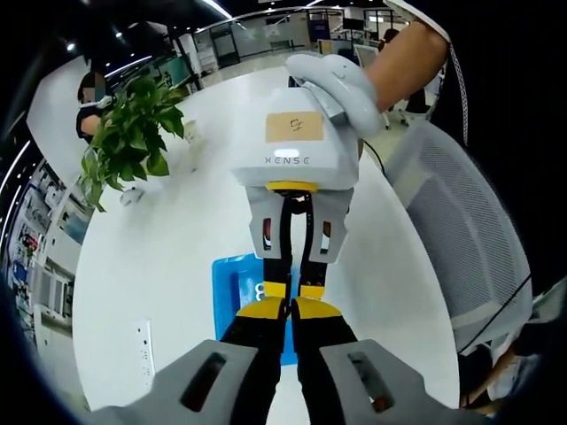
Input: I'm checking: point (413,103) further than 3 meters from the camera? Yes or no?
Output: No
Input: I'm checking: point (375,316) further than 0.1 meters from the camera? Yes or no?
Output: Yes
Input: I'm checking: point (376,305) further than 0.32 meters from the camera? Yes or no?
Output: No
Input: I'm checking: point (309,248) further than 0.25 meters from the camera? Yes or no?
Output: No
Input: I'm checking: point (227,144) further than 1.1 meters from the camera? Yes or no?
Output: No
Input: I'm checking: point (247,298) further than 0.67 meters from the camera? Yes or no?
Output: No
